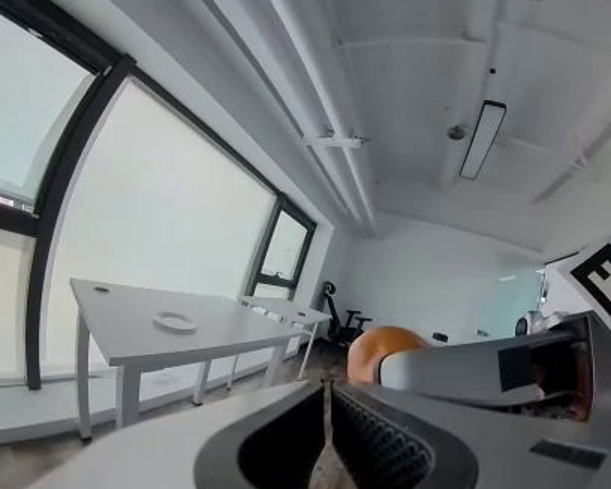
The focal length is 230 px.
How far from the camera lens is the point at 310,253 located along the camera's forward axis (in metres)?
2.930

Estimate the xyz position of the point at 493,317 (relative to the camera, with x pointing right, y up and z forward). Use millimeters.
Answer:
(2726, -1027, 2530)

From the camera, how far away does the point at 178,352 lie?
51.1cm

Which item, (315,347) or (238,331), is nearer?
(238,331)

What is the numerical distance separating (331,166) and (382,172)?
7.632 ft

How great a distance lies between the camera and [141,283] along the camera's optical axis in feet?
4.105

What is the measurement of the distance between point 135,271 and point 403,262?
3.293 metres

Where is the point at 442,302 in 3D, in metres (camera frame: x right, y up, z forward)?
(2.022, -0.843, 2.905)

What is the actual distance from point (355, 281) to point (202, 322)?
9.832 feet

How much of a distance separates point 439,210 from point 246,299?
3181 mm

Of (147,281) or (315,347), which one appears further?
(315,347)

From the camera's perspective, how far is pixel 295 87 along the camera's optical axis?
1.120 metres

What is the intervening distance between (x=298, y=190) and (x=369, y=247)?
6.403ft

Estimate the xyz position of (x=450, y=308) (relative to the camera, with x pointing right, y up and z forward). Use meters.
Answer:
(2.119, -0.925, 2.835)

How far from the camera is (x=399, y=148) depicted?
2.970 metres

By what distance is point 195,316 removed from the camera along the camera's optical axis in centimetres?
84.0

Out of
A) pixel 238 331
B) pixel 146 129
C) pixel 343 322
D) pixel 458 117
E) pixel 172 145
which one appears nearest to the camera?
pixel 238 331

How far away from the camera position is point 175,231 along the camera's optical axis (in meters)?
1.418

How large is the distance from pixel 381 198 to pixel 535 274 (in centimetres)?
278.4

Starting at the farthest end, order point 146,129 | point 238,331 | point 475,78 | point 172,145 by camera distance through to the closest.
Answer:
point 475,78 → point 172,145 → point 146,129 → point 238,331

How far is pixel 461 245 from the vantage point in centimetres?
298.2

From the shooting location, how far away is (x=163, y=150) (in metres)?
1.213
